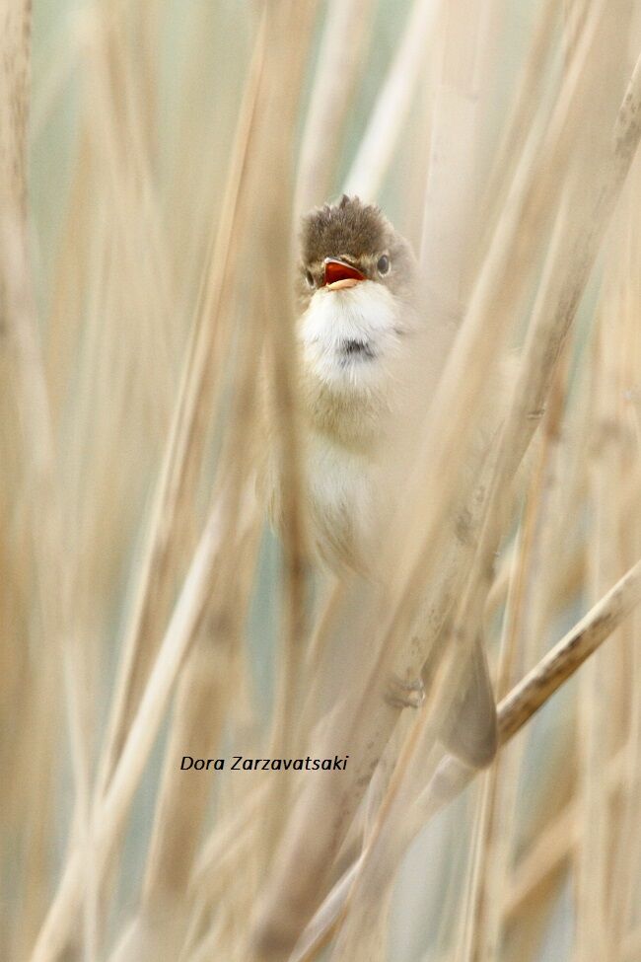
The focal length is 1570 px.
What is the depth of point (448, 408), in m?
0.218
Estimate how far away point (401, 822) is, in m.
0.240
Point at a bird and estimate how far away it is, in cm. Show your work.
Pixel: (366, 411)
Edges: (330, 206), (468, 763)
Apparent size = √((468 - 330)² + (763 - 206)²) = 574 px
True size ≈ 10.0 cm
Distance = focal length × true size / apparent size = 1570 × 10.0 / 574 = 27.4 cm
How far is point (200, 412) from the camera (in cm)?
23.8
